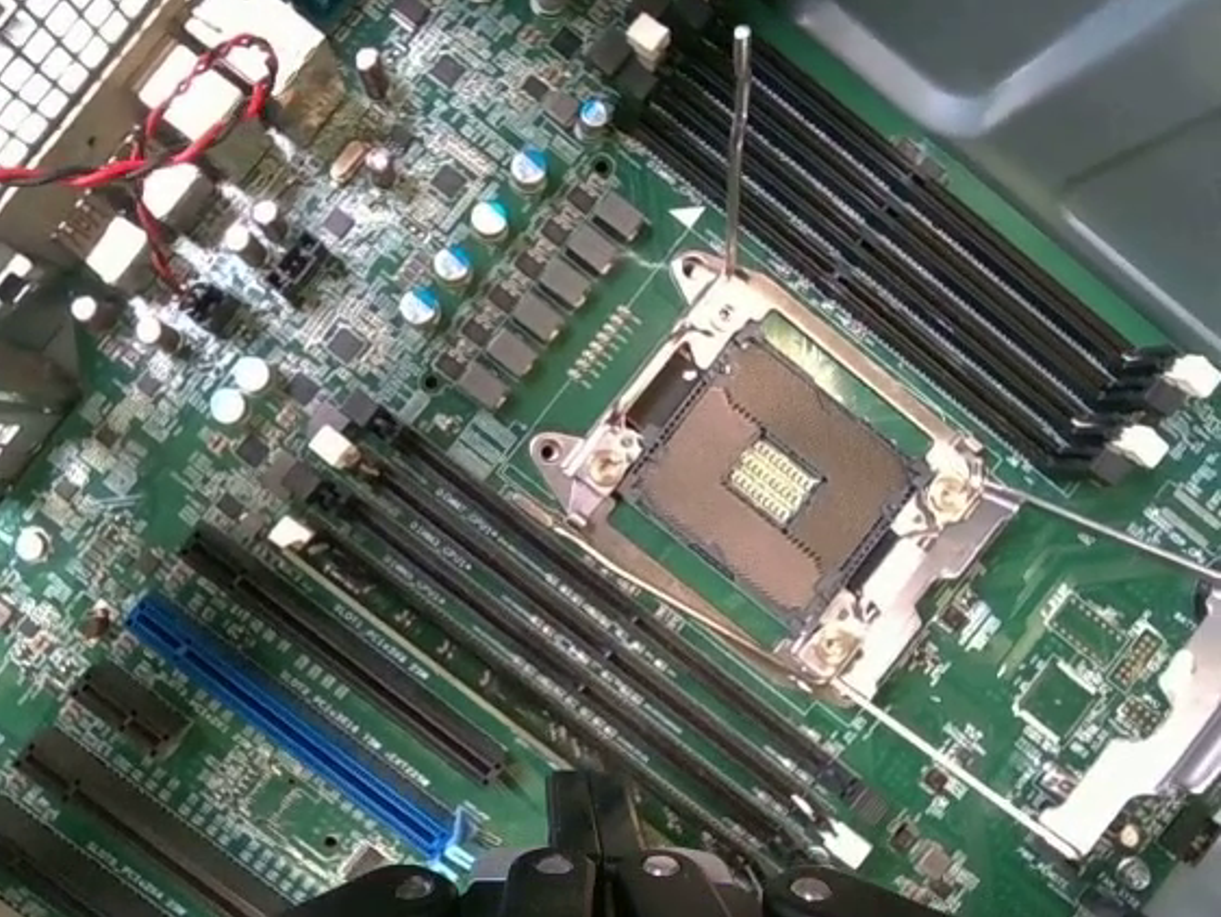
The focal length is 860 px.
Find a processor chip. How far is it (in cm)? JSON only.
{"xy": [778, 485], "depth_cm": 21.1}
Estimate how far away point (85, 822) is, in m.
0.204
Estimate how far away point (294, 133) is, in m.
0.203
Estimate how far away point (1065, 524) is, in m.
0.214
